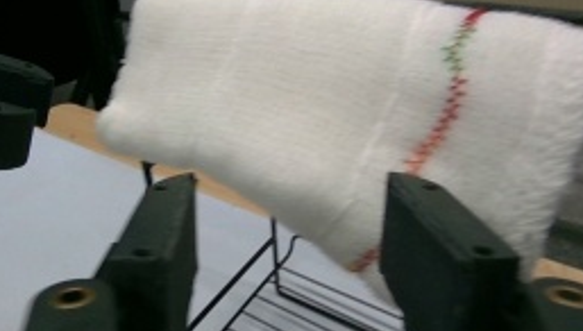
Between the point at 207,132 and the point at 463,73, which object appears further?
the point at 207,132

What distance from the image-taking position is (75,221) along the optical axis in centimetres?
48.8

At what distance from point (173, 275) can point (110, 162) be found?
0.541 metres

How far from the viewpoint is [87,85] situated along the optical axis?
1.665 meters

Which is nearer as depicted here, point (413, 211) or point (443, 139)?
point (413, 211)

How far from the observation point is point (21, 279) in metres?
0.421

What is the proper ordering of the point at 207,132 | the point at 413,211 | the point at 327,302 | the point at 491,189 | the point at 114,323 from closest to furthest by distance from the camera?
the point at 114,323 < the point at 413,211 < the point at 491,189 < the point at 207,132 < the point at 327,302

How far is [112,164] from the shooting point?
573 mm

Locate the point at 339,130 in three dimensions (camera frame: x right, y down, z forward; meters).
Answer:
(0.013, -0.010, 0.139)

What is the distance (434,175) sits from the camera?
0.408ft

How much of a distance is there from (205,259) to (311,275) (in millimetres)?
98

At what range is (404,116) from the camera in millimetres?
131

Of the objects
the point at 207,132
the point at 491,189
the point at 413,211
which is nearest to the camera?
the point at 413,211

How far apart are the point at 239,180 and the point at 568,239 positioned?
141.2 centimetres

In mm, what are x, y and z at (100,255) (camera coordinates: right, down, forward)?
(-179, 84, 447)

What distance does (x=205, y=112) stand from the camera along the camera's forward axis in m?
0.158

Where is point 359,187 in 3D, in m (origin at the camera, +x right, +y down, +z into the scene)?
(0.018, 0.006, 0.136)

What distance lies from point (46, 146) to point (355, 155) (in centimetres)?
57.8

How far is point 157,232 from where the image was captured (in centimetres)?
7.8

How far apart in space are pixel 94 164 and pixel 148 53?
0.447m

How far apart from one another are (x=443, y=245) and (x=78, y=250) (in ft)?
1.465

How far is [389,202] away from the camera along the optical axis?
0.313 ft

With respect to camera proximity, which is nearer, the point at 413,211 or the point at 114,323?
the point at 114,323
